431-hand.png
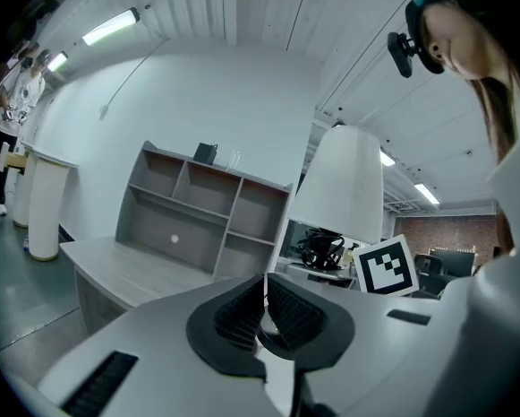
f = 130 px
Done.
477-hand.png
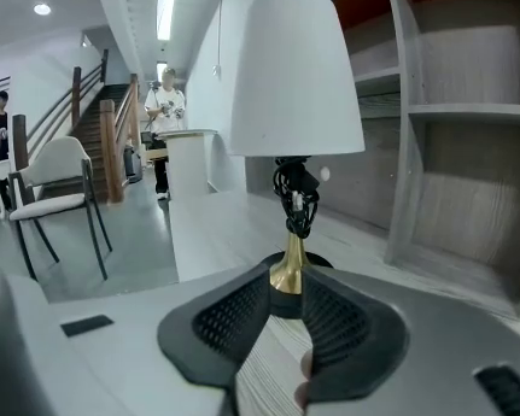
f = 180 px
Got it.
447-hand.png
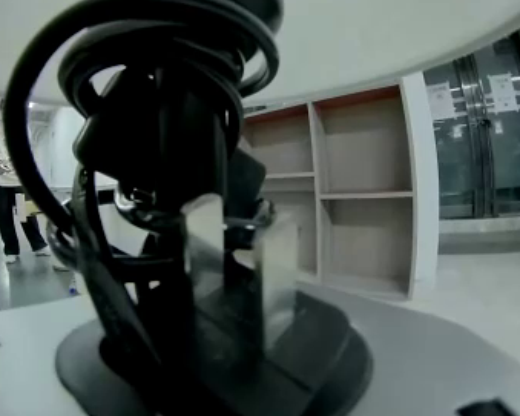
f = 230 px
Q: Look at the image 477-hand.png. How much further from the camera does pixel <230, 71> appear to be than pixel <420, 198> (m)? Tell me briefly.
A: About 0.839 m.
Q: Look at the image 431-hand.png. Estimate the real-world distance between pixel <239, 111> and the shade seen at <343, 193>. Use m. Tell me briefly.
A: Approximately 0.959 m.
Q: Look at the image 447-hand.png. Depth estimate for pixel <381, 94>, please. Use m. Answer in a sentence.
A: I'd estimate 0.570 m.
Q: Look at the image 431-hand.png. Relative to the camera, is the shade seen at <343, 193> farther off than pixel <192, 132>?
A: no
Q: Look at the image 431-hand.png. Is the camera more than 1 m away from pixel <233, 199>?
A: no
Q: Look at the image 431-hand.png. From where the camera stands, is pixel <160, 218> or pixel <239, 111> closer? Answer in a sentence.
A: Pixel <160, 218> sits closer.
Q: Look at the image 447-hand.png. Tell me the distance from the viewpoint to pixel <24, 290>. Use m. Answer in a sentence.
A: I'd estimate 1.144 m.
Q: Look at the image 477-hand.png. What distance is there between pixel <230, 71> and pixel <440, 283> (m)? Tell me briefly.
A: roughly 1.563 m
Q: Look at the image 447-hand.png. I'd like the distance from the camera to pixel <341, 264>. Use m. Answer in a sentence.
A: It's 0.774 m away.
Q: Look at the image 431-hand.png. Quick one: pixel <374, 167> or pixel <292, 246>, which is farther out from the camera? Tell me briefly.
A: Pixel <292, 246>.
